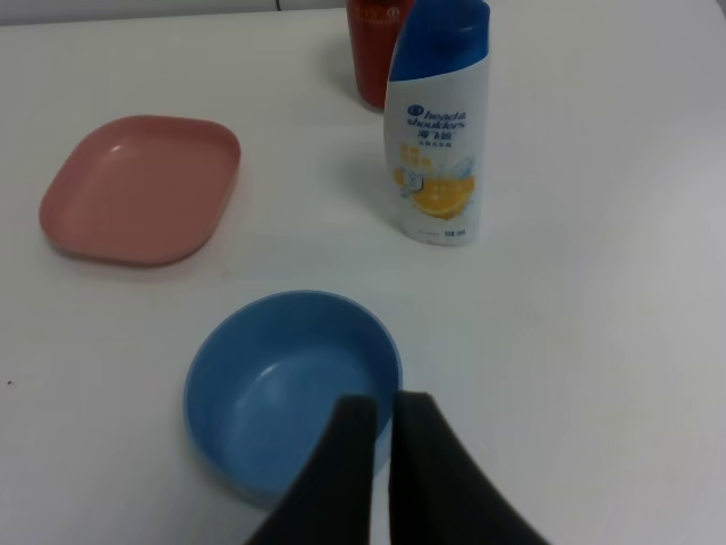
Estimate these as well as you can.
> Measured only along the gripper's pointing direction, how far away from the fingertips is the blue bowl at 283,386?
approximately 250mm
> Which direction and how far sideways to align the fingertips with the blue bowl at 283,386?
left: 43mm
